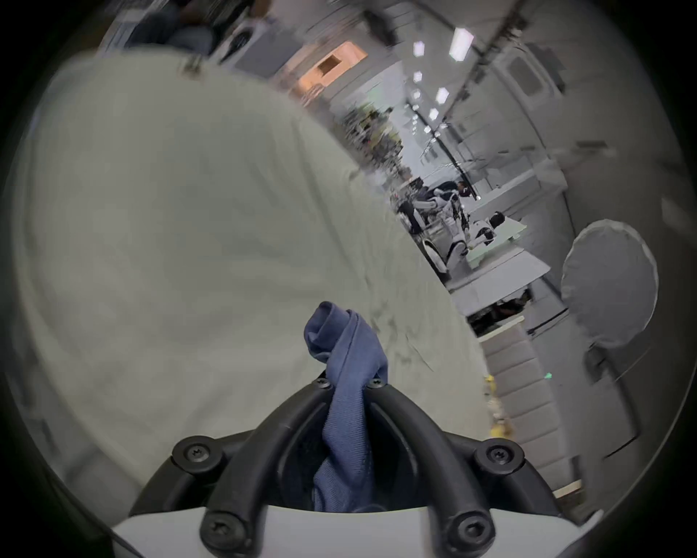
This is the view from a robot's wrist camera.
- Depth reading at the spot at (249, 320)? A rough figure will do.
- Roughly 206 millimetres.
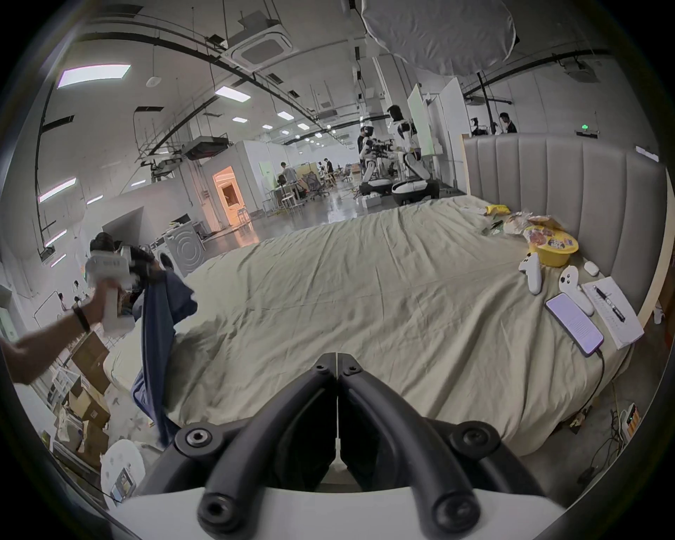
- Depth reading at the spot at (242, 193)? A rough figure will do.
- Roughly 6605 millimetres.
